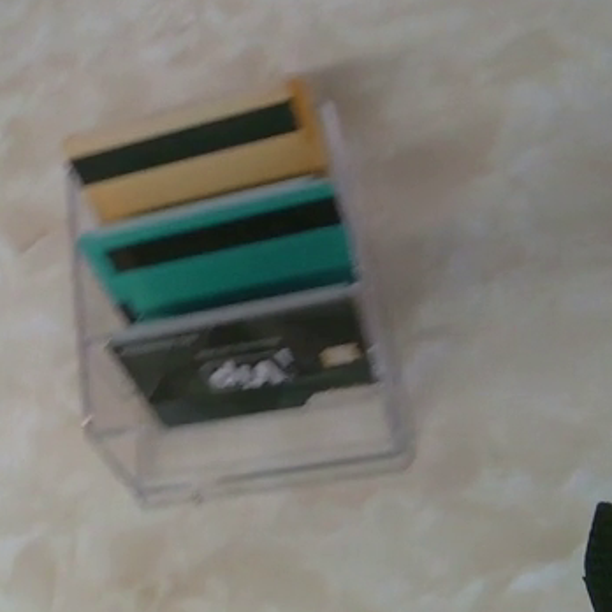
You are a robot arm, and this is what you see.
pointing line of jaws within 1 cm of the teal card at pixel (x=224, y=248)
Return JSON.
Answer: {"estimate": false}
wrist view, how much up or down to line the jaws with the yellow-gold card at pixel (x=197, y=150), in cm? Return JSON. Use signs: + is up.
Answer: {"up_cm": 0.6}
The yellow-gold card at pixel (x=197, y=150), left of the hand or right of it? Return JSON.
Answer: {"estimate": "left"}
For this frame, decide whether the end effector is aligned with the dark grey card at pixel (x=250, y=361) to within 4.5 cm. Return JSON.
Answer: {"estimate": false}
